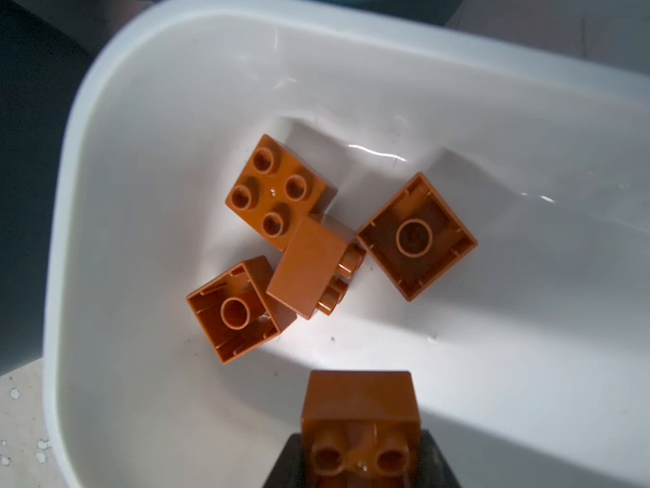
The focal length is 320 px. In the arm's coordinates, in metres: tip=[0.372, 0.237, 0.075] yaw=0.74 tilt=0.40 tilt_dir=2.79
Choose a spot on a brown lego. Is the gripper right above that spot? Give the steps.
Brown lego: pixel (415, 237)
Where the gripper would land: (351, 448)
Gap right in the picture ≈ 0.018 m
Gap up in the picture ≈ 0.058 m
Picture right, in the arm's axes = (cos(yaw), sin(yaw)) = (cos(0.74), sin(0.74)) = (0.738, 0.674)
Picture up, in the arm's axes = (-sin(yaw), cos(yaw)) = (-0.674, 0.738)
Move = gap right × picture right + gap up × picture up = 0.018 × (0.738, 0.674) + 0.058 × (-0.674, 0.738) = (-0.026, 0.055) m
Target = tip + move = (0.372, 0.237) + (-0.026, 0.055) = (0.346, 0.292) m
Length of the move = √((-0.026)² + 0.055²) = 0.061 m
Lined up (within 0.02 m)? 0.061 ≥ 0.02, so no
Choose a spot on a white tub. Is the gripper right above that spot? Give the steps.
White tub: pixel (598, 354)
Where the gripper would land: (351, 448)
Gap right in the picture ≈ 0.094 m
Gap up in the picture ≈ 0.012 m
Picture right, in the arm's axes = (cos(yaw), sin(yaw)) = (cos(0.74), sin(0.74)) = (0.738, 0.674)
Picture up, in the arm's axes = (-sin(yaw), cos(yaw)) = (-0.674, 0.738)
Move = gap right × picture right + gap up × picture up = 0.094 × (0.738, 0.674) + 0.012 × (-0.674, 0.738) = (0.061, 0.072) m
Target = tip + move = (0.372, 0.237) + (0.061, 0.072) = (0.433, 0.309) m
Length of the move = √(0.061² + 0.072²) = 0.094 m
Lined up (within 0.02 m)? 0.094 ≥ 0.02, so no
